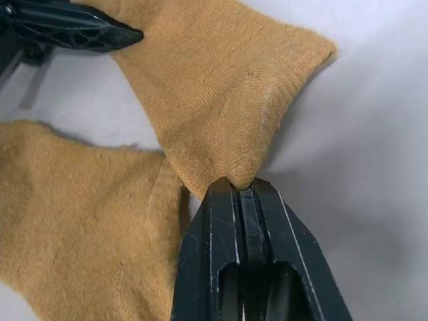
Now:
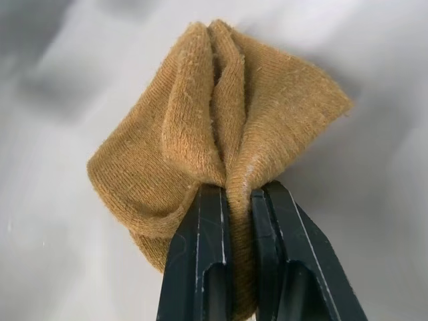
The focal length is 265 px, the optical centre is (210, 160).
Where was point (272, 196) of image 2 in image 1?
on the gripper
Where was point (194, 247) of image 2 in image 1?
on the gripper
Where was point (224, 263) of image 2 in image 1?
on the gripper
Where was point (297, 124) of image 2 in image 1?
moved
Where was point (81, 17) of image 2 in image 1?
[90, 86]
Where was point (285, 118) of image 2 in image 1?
moved
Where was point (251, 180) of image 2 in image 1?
moved
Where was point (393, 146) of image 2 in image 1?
out of view
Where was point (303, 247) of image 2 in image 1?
on the gripper
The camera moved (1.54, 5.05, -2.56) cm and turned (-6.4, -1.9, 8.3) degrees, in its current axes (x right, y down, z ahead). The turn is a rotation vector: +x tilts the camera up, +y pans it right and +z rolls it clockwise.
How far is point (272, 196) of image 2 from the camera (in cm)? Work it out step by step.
Same point in image 1: it moves with the camera, so can't triangulate
Depth by eye ≈ 7.1 cm
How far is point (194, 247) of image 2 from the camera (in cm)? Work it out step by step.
Same point in image 1: it moves with the camera, so can't triangulate
Depth by eye ≈ 6.1 cm
